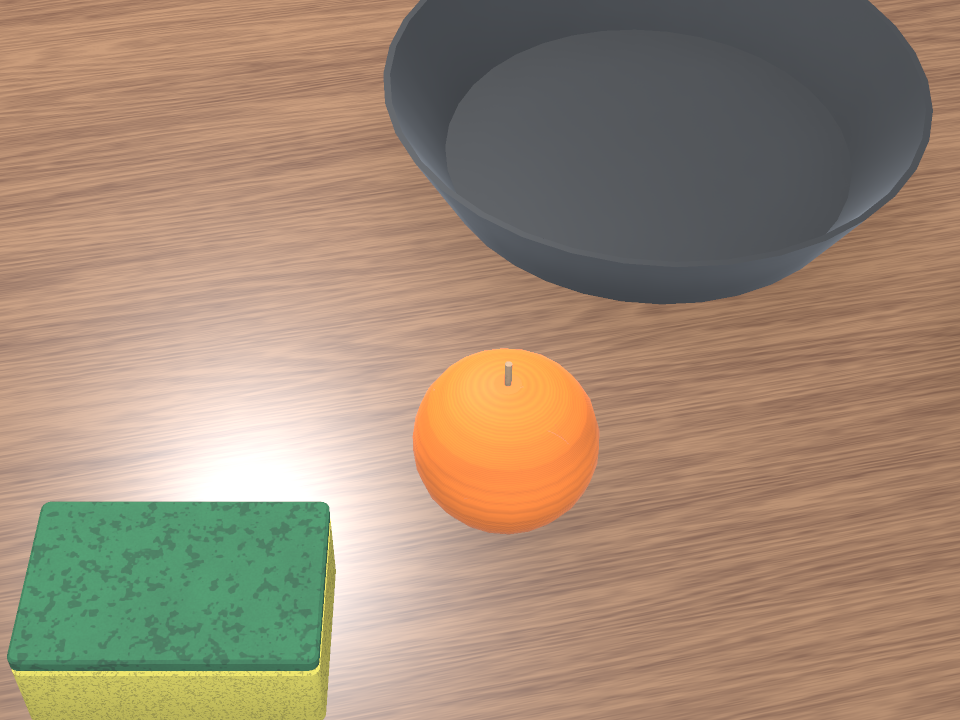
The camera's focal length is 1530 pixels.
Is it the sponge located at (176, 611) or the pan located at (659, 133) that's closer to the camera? The sponge
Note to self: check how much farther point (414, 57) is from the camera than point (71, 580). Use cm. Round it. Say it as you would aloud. Twenty centimetres
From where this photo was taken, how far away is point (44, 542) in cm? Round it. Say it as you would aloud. Fifty-one centimetres
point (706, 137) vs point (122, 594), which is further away Point (706, 137)
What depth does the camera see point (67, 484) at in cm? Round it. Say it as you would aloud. Fifty-seven centimetres
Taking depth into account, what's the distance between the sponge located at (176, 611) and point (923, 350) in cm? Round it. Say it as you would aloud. Thirty-two centimetres
